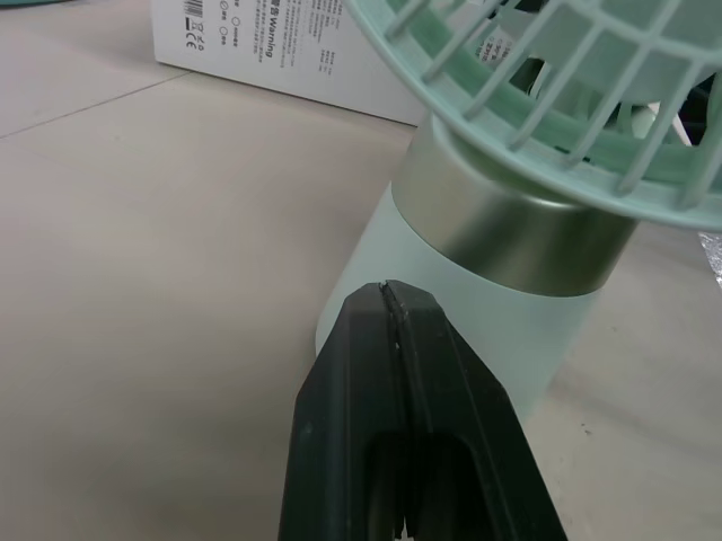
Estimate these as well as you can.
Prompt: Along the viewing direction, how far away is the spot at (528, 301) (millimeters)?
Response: 108

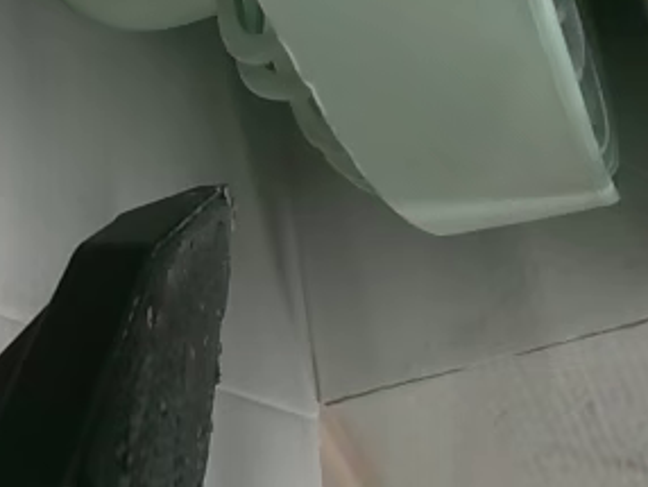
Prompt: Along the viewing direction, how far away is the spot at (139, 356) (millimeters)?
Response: 70

